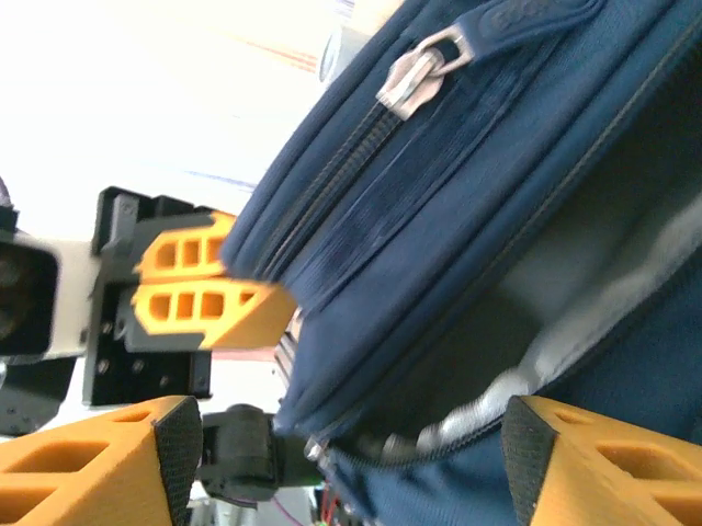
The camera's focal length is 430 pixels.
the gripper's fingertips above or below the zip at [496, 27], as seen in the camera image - Below
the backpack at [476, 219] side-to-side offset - Right by 1 inch
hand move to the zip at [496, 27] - Right by 1 inch, up by 3 inches and forward by 1 inch
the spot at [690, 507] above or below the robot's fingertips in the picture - Below
